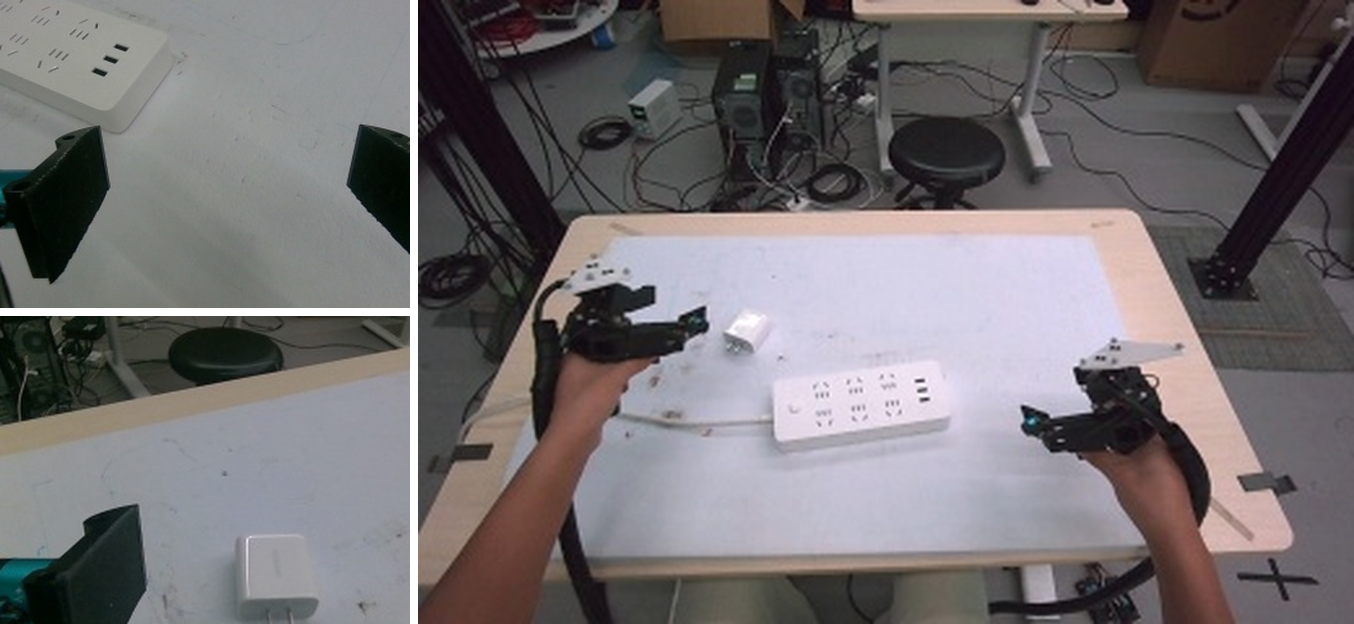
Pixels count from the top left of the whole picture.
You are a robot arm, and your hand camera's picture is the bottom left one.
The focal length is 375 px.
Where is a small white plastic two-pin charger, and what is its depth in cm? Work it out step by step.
Pixel: (276, 575)
Opposite edges: (277, 535), (277, 614)
Size in pixels = 614 - 535 = 79 px
Physical size ≈ 5.0 cm
Depth = focal length * physical size / size in pixels = 375 * 5.0 / 79 = 23.7 cm
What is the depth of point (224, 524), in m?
0.281
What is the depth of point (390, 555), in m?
0.275
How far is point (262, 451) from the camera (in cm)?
34.5
